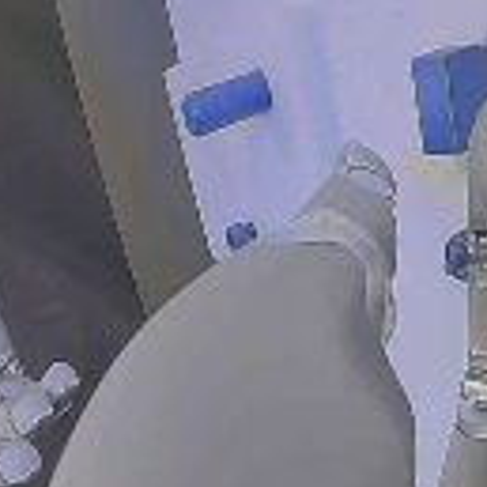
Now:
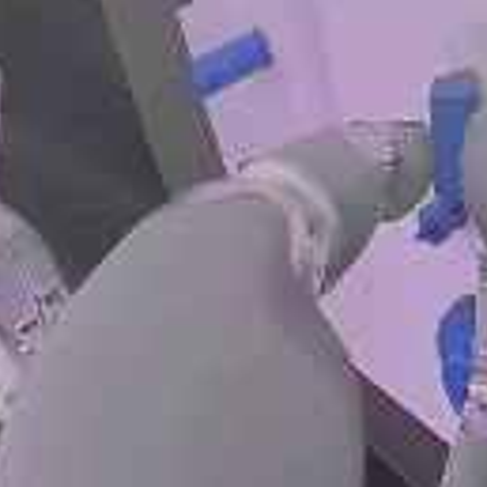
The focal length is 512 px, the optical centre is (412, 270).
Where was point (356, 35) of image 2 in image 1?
[371, 61]
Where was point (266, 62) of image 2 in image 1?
[264, 104]
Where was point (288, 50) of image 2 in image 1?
[291, 90]
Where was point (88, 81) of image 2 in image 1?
[58, 180]
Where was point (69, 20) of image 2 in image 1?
[42, 116]
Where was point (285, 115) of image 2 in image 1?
[286, 160]
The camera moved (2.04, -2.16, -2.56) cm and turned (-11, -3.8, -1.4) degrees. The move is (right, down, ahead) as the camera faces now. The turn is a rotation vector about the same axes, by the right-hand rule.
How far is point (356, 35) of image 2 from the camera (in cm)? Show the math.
Match in image 1: (371, 61)
Lens distortion: too large to triangulate
Estimated depth ≈ 19.3 cm
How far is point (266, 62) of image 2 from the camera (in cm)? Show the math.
Match in image 1: (264, 104)
Lens distortion: too large to triangulate
Estimated depth ≈ 22.9 cm
